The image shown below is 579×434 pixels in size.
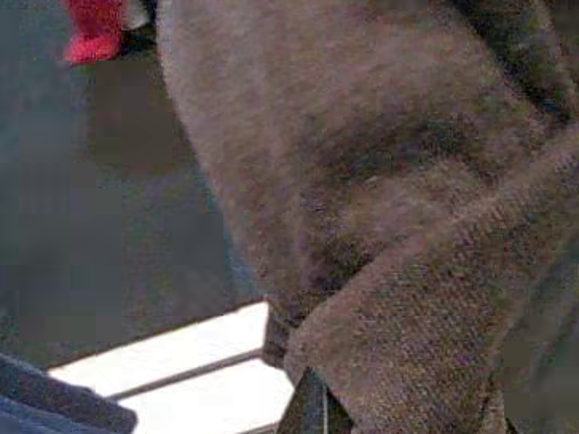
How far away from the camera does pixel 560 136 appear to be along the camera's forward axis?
0.08 m

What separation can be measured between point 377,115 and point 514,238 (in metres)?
0.02

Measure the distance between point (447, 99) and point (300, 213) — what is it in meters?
0.02

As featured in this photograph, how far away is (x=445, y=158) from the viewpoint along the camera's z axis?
0.268 feet

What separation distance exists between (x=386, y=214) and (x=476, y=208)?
11mm

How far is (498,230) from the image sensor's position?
0.07 metres

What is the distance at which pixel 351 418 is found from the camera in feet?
0.23

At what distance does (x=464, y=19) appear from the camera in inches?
3.48

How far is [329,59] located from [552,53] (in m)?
0.03

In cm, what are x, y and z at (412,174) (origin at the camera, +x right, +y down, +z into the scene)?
(1.5, -0.5, 7.9)

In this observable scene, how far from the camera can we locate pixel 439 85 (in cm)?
8.3

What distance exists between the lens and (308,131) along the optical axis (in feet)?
0.28

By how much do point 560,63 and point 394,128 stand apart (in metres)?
0.03

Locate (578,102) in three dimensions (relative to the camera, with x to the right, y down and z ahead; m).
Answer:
(0.039, -0.016, 0.086)

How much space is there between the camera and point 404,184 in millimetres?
78

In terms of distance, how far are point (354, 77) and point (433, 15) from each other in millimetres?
15

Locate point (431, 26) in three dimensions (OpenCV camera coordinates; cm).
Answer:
(1.9, -2.5, 8.5)

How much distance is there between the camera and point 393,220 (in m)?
0.08
